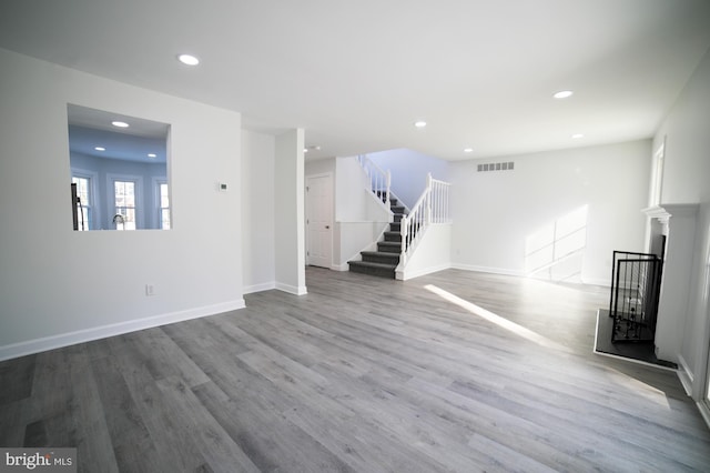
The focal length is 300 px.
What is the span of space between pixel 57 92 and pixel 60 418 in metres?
2.75

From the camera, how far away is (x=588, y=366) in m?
2.54

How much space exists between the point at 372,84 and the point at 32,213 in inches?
131

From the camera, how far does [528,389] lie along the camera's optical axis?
2199 mm

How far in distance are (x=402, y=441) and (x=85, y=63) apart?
393 cm

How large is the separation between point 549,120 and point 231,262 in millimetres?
4713

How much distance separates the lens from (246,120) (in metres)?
4.21

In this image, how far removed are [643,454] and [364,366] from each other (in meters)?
1.72

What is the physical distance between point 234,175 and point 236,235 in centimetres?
80

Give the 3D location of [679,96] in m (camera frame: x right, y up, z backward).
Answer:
(3.42, 1.48, -3.18)

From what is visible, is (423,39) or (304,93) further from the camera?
(304,93)

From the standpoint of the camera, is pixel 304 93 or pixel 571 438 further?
pixel 304 93

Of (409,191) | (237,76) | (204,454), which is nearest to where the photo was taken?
(204,454)

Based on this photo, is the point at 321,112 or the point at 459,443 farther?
the point at 321,112

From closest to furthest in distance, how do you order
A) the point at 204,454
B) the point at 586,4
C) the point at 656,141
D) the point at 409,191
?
the point at 204,454, the point at 586,4, the point at 656,141, the point at 409,191

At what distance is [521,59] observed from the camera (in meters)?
2.52

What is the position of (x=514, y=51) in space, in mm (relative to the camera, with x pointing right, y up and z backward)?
(1268, 1471, -2402)

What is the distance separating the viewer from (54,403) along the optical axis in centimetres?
200

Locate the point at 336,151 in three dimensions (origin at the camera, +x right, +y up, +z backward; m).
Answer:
(-0.38, 1.76, -6.25)

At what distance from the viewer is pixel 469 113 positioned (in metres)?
3.88

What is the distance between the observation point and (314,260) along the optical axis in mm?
7605

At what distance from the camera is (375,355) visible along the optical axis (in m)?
2.73

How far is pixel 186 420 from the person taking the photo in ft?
6.05
